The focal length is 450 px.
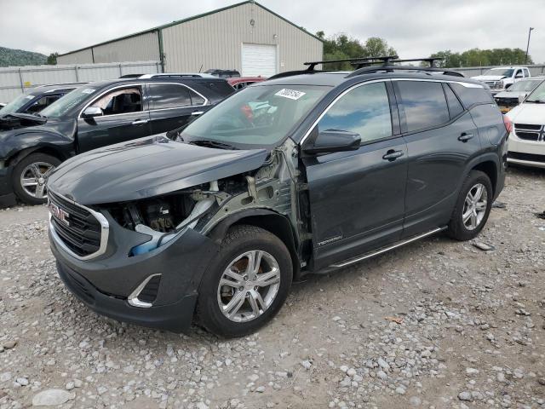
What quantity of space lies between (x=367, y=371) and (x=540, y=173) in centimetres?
738

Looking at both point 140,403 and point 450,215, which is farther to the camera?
point 450,215

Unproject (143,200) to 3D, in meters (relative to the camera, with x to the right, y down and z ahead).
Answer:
(-0.84, -0.03, 2.93)

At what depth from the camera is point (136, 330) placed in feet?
10.9

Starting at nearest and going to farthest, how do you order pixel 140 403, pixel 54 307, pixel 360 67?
1. pixel 140 403
2. pixel 54 307
3. pixel 360 67

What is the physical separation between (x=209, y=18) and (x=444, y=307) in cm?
2715

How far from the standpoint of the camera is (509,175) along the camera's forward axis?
8.39 m

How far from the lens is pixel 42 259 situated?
459 cm

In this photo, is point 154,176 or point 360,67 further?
point 360,67

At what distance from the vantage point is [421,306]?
3688 mm

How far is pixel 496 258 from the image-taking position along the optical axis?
461 cm

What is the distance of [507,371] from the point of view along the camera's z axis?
2859 millimetres

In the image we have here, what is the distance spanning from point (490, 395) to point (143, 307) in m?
2.16

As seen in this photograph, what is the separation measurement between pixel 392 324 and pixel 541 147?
6.08 meters

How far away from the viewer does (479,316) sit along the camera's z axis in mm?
3520

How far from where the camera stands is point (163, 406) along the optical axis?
2596mm

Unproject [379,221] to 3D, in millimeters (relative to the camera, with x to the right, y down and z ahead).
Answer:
(917, 143, 3844)

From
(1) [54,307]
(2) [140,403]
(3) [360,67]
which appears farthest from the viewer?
(3) [360,67]

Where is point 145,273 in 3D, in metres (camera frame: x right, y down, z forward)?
(-0.77, 0.42, 2.71)

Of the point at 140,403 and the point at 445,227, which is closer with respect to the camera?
the point at 140,403

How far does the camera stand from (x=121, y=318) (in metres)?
2.83

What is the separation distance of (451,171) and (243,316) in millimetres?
2562

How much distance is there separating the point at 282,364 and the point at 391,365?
72 centimetres
